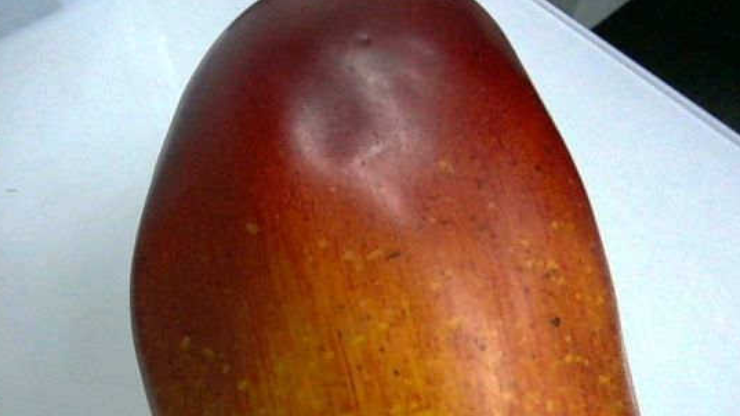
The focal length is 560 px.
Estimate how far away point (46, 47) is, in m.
0.21
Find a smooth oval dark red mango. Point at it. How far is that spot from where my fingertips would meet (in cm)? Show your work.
Where the fingertips would meet: at (385, 400), depth ≈ 10.0 cm
Smooth oval dark red mango: at (380, 348), depth ≈ 5.6 cm
Ahead = object depth − fingertip depth = 5.6 − 10.0 = -4.4 cm
Right of the fingertips ≈ -0.4 cm
Down from the fingertips ≈ -1.5 cm
Straight-line distance = √(ahead² + right² + down²) = √((-4.4)² + (-0.4)² + (-1.5)²) = 4.7 cm
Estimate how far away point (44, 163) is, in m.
0.19
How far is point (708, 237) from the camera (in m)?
0.17
